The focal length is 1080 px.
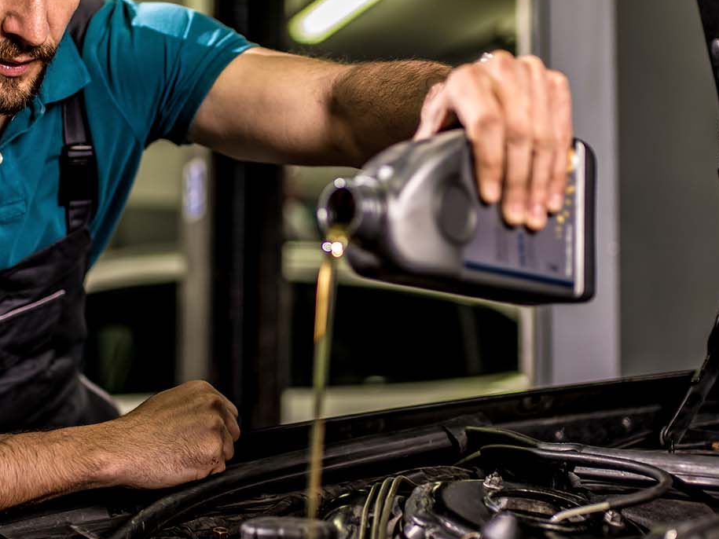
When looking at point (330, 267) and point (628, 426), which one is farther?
point (628, 426)

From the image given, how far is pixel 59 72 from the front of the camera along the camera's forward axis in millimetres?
1639

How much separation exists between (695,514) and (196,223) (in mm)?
2697

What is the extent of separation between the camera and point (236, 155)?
1881 mm

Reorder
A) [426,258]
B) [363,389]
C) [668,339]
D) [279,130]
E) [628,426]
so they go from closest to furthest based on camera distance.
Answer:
[426,258] → [628,426] → [279,130] → [668,339] → [363,389]

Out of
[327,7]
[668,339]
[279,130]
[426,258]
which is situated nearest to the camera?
[426,258]

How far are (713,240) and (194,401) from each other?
6.57 feet

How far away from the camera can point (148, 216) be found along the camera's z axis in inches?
251

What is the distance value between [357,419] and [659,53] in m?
1.85

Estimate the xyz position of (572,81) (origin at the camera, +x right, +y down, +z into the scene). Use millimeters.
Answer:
(582, -519, 2989)

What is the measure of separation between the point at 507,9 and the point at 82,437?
765 cm

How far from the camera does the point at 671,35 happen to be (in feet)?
9.59

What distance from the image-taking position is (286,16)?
11.1 ft

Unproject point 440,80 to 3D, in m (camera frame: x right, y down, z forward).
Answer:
(0.11, -0.26, 1.49)

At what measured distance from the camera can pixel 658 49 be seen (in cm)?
290

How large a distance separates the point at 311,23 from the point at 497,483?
771cm

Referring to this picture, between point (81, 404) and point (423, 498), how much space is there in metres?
0.87

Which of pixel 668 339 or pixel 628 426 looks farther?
pixel 668 339

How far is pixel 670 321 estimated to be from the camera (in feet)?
9.50

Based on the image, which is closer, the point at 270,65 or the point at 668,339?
the point at 270,65

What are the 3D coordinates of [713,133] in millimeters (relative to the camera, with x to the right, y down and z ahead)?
(947, -368, 2973)

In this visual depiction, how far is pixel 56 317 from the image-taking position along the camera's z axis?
1692 mm

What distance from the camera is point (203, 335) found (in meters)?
3.54
